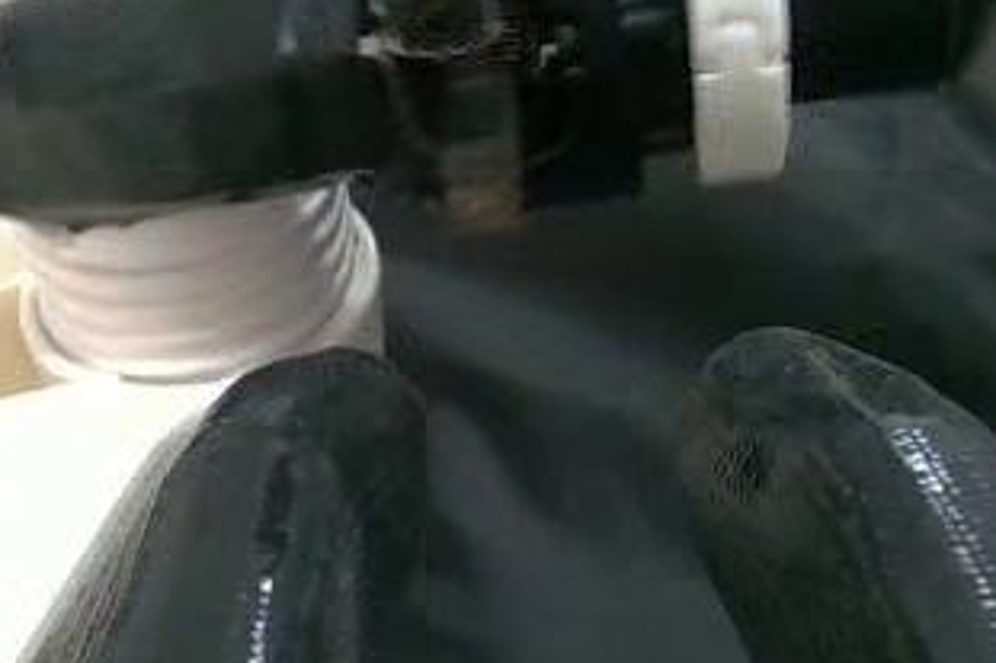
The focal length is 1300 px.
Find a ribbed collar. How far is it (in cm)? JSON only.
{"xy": [187, 277], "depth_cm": 15.5}
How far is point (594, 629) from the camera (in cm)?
18.7
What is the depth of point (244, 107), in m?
0.13
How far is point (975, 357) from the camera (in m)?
0.23
